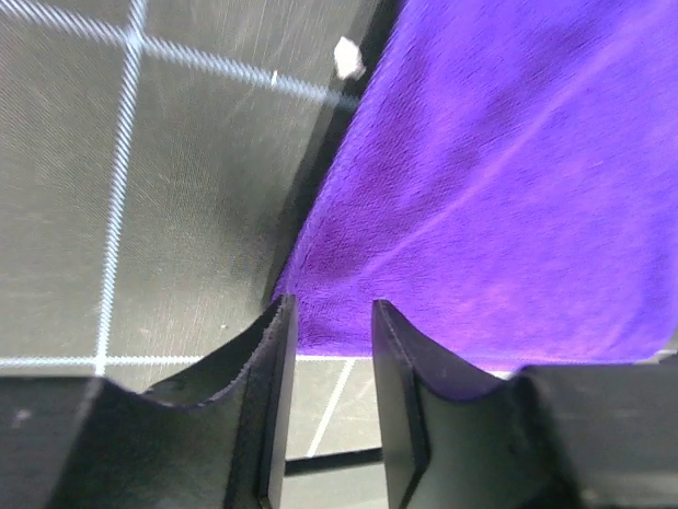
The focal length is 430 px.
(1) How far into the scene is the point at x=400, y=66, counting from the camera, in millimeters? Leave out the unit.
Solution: 133
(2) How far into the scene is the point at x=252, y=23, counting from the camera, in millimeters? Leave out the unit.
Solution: 117
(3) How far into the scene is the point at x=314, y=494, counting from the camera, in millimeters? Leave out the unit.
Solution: 248
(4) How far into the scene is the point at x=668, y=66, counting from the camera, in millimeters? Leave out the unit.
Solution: 175
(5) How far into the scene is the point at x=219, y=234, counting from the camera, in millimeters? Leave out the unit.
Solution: 146
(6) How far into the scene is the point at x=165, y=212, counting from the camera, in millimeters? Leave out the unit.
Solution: 136
